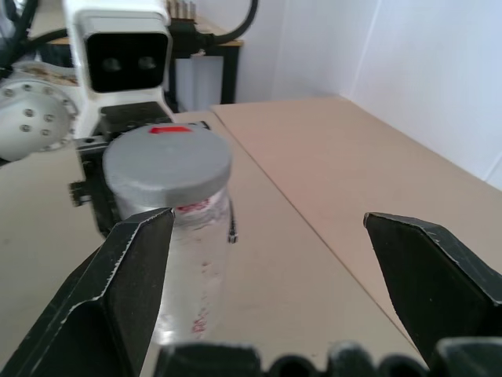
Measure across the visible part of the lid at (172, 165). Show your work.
Actual span ≈ 5.0 cm
Edge pixels: (103, 165), (230, 165)
Span in pixels = 230 − 103 = 127 px
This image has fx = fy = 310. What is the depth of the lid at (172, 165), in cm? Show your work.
Depth = focal length × actual span / span in pixels = 310 × 5.0 / 127 = 12.2 cm
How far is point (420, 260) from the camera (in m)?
0.074
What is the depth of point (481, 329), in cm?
6.0
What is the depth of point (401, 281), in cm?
8.1
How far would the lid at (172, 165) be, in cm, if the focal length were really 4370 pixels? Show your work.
Depth = focal length × actual span / span in pixels = 4370 × 5.0 / 127 = 172.0 cm
